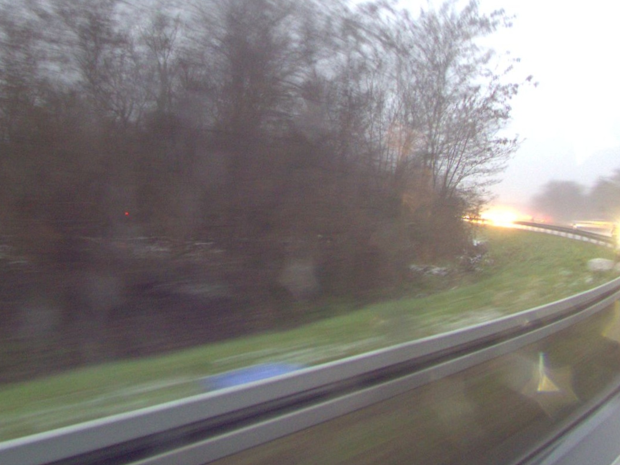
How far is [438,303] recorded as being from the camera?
24.8 feet

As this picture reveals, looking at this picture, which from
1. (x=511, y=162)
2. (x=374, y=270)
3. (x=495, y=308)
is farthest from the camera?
(x=511, y=162)

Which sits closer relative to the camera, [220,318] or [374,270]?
[220,318]

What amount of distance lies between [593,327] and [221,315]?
6722 millimetres

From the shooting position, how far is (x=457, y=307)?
7434 millimetres

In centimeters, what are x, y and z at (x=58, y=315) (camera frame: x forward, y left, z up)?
(943, 423, -136)

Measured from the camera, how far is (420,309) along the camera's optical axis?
7.23m

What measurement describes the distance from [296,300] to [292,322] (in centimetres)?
84

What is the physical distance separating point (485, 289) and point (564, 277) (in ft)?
9.67

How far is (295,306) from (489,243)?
26.9 m

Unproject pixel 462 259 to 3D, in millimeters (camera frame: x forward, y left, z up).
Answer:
(28090, -6888, -1146)

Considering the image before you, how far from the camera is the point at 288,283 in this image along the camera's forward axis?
12.5m

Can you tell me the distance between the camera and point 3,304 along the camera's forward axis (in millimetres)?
9658

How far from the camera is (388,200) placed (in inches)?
747

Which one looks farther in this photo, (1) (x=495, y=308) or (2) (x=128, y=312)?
(2) (x=128, y=312)

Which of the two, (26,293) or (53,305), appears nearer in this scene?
(53,305)

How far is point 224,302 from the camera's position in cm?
1216

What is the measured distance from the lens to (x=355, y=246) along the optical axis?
16.4 meters

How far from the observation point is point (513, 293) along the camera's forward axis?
863cm

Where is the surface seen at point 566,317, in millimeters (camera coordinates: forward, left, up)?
(6321, -2542, -821)

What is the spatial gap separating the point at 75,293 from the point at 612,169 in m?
9.82

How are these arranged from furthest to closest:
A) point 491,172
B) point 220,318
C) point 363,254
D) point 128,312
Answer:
point 491,172 > point 363,254 > point 220,318 > point 128,312

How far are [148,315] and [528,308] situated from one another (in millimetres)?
6255
